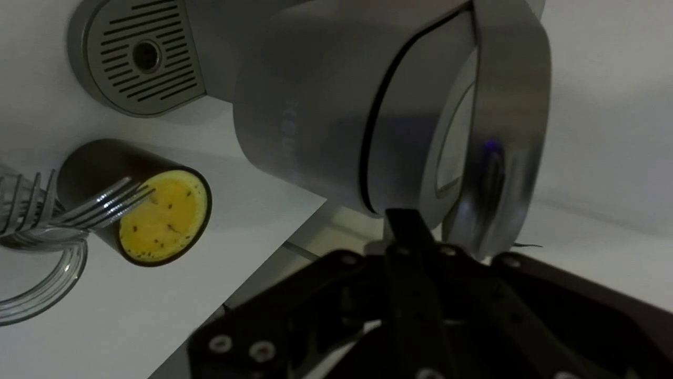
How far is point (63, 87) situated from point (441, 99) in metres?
0.33

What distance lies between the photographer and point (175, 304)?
534 mm

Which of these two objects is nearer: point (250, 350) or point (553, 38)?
point (250, 350)

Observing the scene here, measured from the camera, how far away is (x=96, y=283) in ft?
1.39

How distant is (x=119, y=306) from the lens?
0.46 meters

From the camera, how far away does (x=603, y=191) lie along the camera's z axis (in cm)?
77.6

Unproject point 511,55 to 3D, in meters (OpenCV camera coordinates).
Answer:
(0.070, -0.055, 0.155)

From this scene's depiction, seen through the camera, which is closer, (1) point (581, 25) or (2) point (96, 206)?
(2) point (96, 206)

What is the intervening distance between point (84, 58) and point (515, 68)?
0.33 m

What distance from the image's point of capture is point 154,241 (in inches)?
13.21

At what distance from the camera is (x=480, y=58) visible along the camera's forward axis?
156 millimetres

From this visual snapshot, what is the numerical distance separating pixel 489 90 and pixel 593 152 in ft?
2.40

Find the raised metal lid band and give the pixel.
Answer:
(513, 120)

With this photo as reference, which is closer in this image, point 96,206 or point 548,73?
point 548,73

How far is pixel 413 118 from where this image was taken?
172mm

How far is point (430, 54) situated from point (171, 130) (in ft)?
1.13

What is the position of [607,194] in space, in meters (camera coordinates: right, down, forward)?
(0.543, 0.007, 0.775)

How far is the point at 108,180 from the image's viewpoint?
0.32 metres
